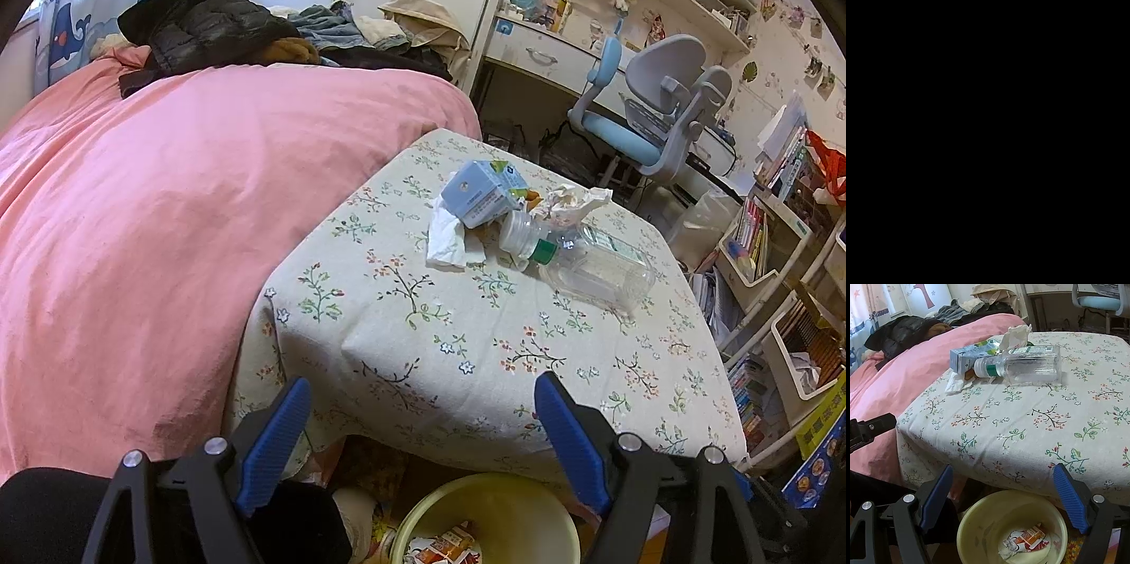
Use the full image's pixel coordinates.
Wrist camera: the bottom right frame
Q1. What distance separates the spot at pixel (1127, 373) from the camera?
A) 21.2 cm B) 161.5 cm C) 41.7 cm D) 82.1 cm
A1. A

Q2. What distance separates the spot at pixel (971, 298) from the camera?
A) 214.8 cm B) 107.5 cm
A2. B

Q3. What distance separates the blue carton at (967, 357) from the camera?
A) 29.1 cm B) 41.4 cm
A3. A

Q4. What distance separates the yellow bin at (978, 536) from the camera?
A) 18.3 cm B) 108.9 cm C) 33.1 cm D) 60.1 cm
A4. C

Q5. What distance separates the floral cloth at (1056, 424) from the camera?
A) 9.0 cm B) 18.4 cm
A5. B

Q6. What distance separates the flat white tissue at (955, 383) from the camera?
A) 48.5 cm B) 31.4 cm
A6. B

